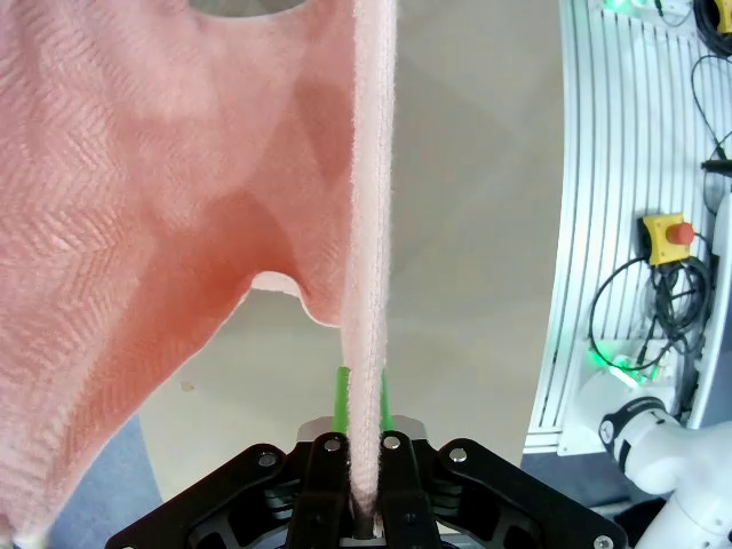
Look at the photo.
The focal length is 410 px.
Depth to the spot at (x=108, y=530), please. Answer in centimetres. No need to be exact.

Maybe 179 centimetres.

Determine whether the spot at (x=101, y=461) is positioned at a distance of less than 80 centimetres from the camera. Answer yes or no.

No.

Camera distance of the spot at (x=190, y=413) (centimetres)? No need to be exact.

Somewhere near 56 centimetres.

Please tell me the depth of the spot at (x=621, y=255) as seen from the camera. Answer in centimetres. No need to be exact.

Approximately 62 centimetres.

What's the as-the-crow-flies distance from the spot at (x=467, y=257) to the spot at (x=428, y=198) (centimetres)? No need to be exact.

Around 9 centimetres, point to point.

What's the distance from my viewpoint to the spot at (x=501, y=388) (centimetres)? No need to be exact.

Roughly 53 centimetres from the viewpoint.

